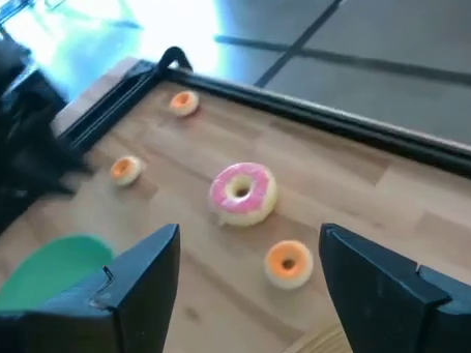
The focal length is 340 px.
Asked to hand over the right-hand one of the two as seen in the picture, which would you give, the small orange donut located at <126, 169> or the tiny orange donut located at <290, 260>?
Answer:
The tiny orange donut.
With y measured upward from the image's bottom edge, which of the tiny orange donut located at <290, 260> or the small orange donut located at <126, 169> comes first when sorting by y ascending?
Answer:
The tiny orange donut.
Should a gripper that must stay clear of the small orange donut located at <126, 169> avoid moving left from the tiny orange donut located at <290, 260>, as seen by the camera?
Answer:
Yes.
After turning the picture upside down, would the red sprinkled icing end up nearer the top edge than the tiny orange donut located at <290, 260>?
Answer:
No.
